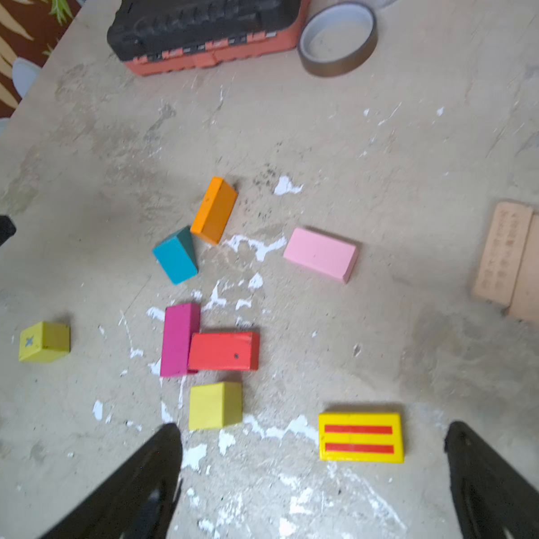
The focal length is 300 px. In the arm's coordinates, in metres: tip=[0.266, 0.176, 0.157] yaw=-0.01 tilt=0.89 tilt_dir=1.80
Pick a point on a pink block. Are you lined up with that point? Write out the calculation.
Pink block: at (317, 251)
Where the gripper would land, going straight down: (363, 418)
Error right in the image ≈ -0.030 m
Error up in the image ≈ 0.123 m
Image right, in the arm's axes = (cos(yaw), sin(yaw)) = (cos(-0.01), sin(-0.01)) = (1.000, -0.010)
Image up, in the arm's axes = (-sin(yaw), cos(yaw)) = (0.010, 1.000)
Move = error right × image right + error up × image up = -0.030 × (1.000, -0.010) + 0.123 × (0.010, 1.000) = (-0.029, 0.123) m
New position = tip + move = (0.266, 0.176) + (-0.029, 0.123) = (0.237, 0.299) m
Length of the move = √((-0.029)² + 0.123²) = 0.126 m
Lined up (within 0.02 m)? 0.126 ≥ 0.02, so no
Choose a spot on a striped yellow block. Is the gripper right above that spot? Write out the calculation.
Striped yellow block: at (355, 436)
Where the gripper would land, going straight down: (363, 418)
Error right in the image ≈ -0.006 m
Error up in the image ≈ -0.011 m
Image right, in the arm's axes = (cos(yaw), sin(yaw)) = (cos(-0.01), sin(-0.01)) = (1.000, -0.010)
Image up, in the arm's axes = (-sin(yaw), cos(yaw)) = (0.010, 1.000)
Move = error right × image right + error up × image up = -0.006 × (1.000, -0.010) + (-0.011) × (0.010, 1.000) = (-0.006, -0.011) m
New position = tip + move = (0.266, 0.176) + (-0.006, -0.011) = (0.260, 0.165) m
Length of the move = √((-0.006)² + (-0.011)²) = 0.013 m
Lined up (within 0.02 m)? 0.013 < 0.02, so yes
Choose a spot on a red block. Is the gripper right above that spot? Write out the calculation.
Red block: at (218, 351)
Where the gripper would land, going straight down: (363, 418)
Error right in the image ≈ -0.118 m
Error up in the image ≈ 0.049 m
Image right, in the arm's axes = (cos(yaw), sin(yaw)) = (cos(-0.01), sin(-0.01)) = (1.000, -0.010)
Image up, in the arm's axes = (-sin(yaw), cos(yaw)) = (0.010, 1.000)
Move = error right × image right + error up × image up = -0.118 × (1.000, -0.010) + 0.049 × (0.010, 1.000) = (-0.118, 0.050) m
New position = tip + move = (0.266, 0.176) + (-0.118, 0.050) = (0.148, 0.226) m
Length of the move = √((-0.118)² + 0.050²) = 0.128 m
Lined up (within 0.02 m)? 0.128 ≥ 0.02, so no
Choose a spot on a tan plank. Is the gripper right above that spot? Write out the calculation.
Tan plank: at (511, 218)
Where the gripper would land, going straight down: (363, 418)
Error right in the image ≈ 0.122 m
Error up in the image ≈ 0.129 m
Image right, in the arm's axes = (cos(yaw), sin(yaw)) = (cos(-0.01), sin(-0.01)) = (1.000, -0.010)
Image up, in the arm's axes = (-sin(yaw), cos(yaw)) = (0.010, 1.000)
Move = error right × image right + error up × image up = 0.122 × (1.000, -0.010) + 0.129 × (0.010, 1.000) = (0.123, 0.128) m
New position = tip + move = (0.266, 0.176) + (0.123, 0.128) = (0.389, 0.304) m
Length of the move = √(0.123² + 0.128²) = 0.178 m
Lined up (within 0.02 m)? 0.178 ≥ 0.02, so no
